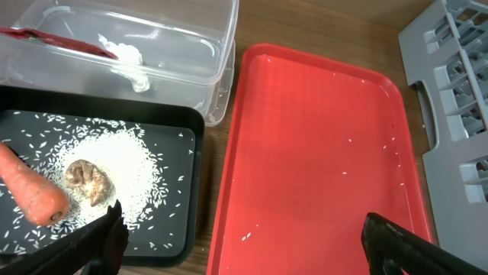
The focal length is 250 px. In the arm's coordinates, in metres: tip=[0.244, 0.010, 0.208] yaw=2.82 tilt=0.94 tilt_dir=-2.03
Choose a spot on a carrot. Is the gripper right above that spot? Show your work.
Carrot: at (41, 199)
Spot straight below the gripper: (206, 250)
Offset right in the image: about -0.166 m
Offset up in the image: about 0.040 m
Image right, in the arm's axes = (cos(yaw), sin(yaw)) = (cos(2.82), sin(2.82)) = (-0.949, 0.316)
Image up, in the arm's axes = (-sin(yaw), cos(yaw)) = (-0.316, -0.949)
Move = offset right * image right + offset up * image up = -0.166 * (-0.949, 0.316) + 0.040 * (-0.316, -0.949) = (0.145, -0.090) m
Target = tip + move = (0.244, 0.010) + (0.145, -0.090) = (0.389, -0.080) m
Distance to move = sqrt(0.145^2 + (-0.090)^2) = 0.171 m
Lined up (within 0.02 m)? 0.171 >= 0.02, so no
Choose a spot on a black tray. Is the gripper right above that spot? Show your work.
Black tray: at (166, 121)
Spot straight below the gripper: (206, 250)
Offset right in the image: about -0.066 m
Offset up in the image: about 0.157 m
Image right, in the arm's axes = (cos(yaw), sin(yaw)) = (cos(2.82), sin(2.82)) = (-0.949, 0.316)
Image up, in the arm's axes = (-sin(yaw), cos(yaw)) = (-0.316, -0.949)
Move = offset right * image right + offset up * image up = -0.066 * (-0.949, 0.316) + 0.157 * (-0.316, -0.949) = (0.013, -0.170) m
Target = tip + move = (0.244, 0.010) + (0.013, -0.170) = (0.257, -0.160) m
Distance to move = sqrt(0.013^2 + (-0.170)^2) = 0.170 m
Lined up (within 0.02 m)? 0.170 >= 0.02, so no
